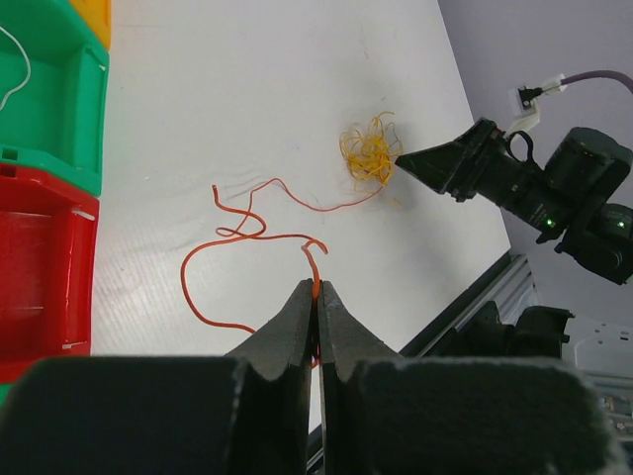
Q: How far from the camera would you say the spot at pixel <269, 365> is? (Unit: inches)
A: It's roughly 2.8 inches from the lens.
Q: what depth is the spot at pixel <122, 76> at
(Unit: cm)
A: Approximately 34.2 centimetres.
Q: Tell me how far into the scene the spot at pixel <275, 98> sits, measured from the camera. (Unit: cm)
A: I'd estimate 45.4 centimetres.
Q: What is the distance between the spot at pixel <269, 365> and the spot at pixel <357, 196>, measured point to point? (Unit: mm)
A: Just about 466 millimetres.
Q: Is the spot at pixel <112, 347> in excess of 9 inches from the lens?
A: Yes.
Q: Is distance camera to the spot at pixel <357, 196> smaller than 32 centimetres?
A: No.
